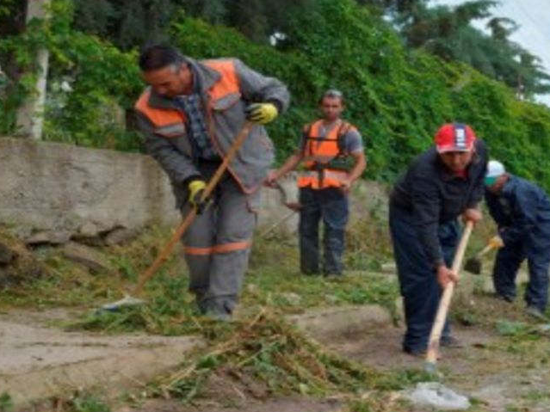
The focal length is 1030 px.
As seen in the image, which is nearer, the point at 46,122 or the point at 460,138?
the point at 460,138

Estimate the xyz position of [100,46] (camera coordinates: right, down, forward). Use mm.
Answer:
(-1476, -1353, 8666)

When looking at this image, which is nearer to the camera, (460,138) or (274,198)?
(460,138)

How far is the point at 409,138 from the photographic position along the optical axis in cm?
1434

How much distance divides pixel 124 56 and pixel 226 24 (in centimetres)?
268

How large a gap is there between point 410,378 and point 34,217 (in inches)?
135

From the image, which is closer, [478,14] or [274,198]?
[274,198]

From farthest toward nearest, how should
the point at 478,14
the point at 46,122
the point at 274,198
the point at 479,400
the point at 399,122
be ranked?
the point at 478,14
the point at 399,122
the point at 274,198
the point at 46,122
the point at 479,400

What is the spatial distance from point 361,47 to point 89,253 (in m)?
6.35

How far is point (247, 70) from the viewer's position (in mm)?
5981

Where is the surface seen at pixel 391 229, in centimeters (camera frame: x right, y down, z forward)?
(76, 15, 668)

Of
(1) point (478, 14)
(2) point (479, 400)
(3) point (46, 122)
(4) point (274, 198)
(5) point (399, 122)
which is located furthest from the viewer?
(1) point (478, 14)

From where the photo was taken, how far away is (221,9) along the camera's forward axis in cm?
1074

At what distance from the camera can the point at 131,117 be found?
32.4ft

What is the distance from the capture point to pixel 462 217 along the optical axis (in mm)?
6718

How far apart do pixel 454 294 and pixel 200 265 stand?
11.7 ft

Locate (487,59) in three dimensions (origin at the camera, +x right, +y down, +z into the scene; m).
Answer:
(6.64, -4.57, 32.03)

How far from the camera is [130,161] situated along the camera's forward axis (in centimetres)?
867

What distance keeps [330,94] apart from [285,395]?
14.1 feet

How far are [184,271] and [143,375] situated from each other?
3.92 metres

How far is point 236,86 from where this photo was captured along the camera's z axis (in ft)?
19.3

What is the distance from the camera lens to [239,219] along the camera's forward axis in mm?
5879

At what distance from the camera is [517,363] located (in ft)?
21.0
